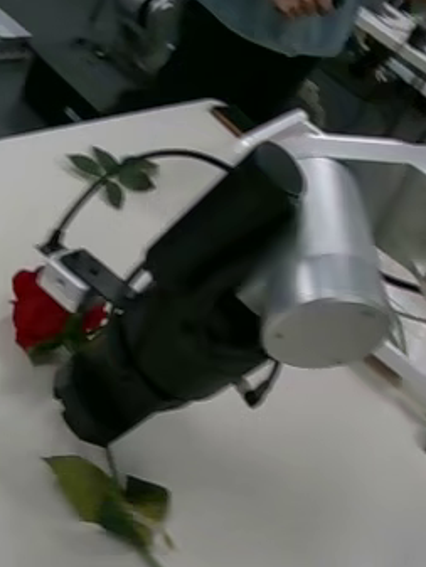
Question: What's the 3D distance point (x=297, y=31) to the leafy stem at (x=130, y=520)?
[A] 593 millimetres
[B] 5229 millimetres
[C] 1225 millimetres
[D] 2531 millimetres
Answer: [C] 1225 millimetres

Question: What's the 3D distance point (x=79, y=113) to the red flower at (x=41, y=310)?
[A] 3483 millimetres
[B] 1085 millimetres
[C] 1944 millimetres
Answer: [C] 1944 millimetres

Question: What's the 3D distance point (x=335, y=399) to point (x=34, y=402)?
[A] 114 millimetres
[B] 352 millimetres
[C] 65 millimetres
[D] 200 millimetres
Answer: [B] 352 millimetres

Question: What's the 3D distance point (x=396, y=26) to point (x=229, y=147)?
[A] 1147 millimetres
[B] 2147 millimetres
Answer: [B] 2147 millimetres

Question: Depth estimate for point (x=297, y=31), please.
[A] 1444 millimetres
[B] 886 millimetres
[C] 2354 millimetres
Answer: [A] 1444 millimetres

Question: Range to the leafy stem at (x=130, y=520)?
[A] 261 millimetres
[B] 1478 millimetres
[C] 829 millimetres
[D] 465 millimetres
Answer: [D] 465 millimetres

